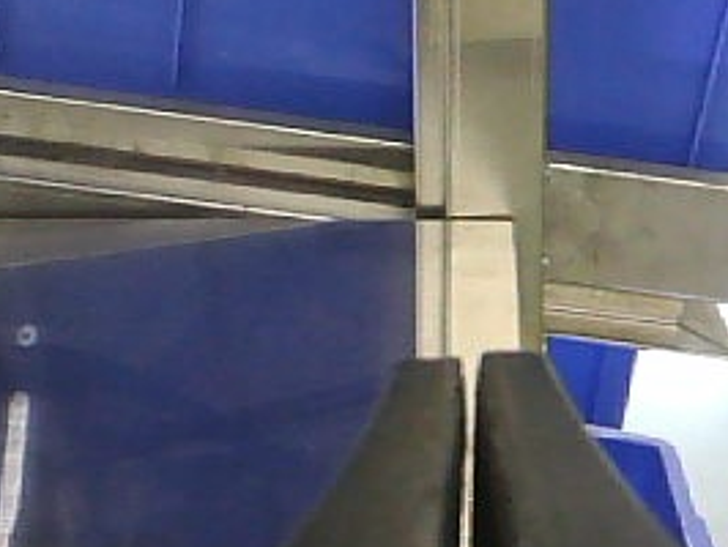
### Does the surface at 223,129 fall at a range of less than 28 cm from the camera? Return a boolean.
false

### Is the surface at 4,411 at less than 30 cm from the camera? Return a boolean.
false

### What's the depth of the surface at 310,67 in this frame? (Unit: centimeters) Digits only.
72.2

